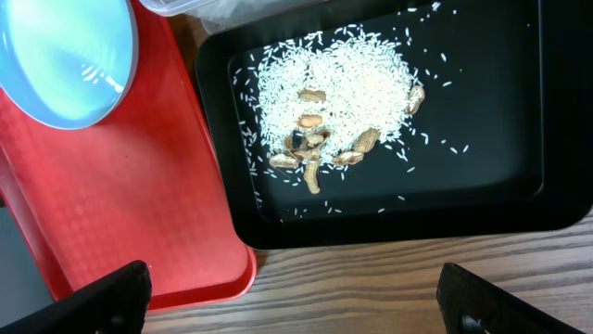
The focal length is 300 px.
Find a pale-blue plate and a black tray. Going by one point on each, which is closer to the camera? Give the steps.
Pale-blue plate: pixel (69, 43), depth ≈ 30.9 cm
Black tray: pixel (507, 186), depth ≈ 24.5 cm
Depths: 24.5 < 30.9
Closer: black tray
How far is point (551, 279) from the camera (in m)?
0.26
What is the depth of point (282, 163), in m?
0.28
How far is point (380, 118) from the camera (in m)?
0.25
